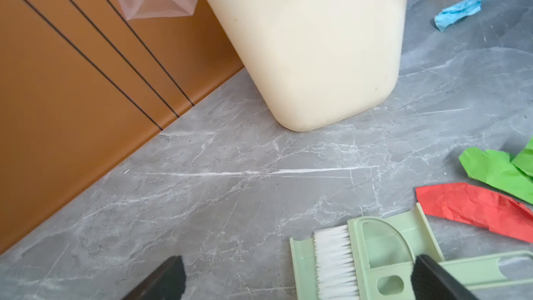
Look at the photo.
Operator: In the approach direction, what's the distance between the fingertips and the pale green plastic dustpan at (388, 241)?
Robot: Looks like 0.09 m.
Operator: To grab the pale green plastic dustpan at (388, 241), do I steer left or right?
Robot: The pale green plastic dustpan at (388, 241)? right.
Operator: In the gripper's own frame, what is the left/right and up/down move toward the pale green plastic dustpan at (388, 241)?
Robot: The gripper should go 0.09 m right and 0.10 m down.
